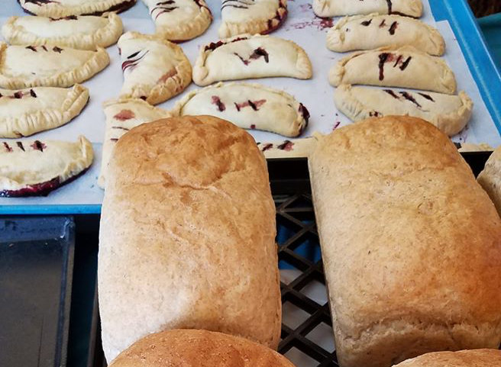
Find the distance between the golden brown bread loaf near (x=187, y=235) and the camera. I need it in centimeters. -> 64.9
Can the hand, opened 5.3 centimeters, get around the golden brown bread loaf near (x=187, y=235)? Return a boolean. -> false
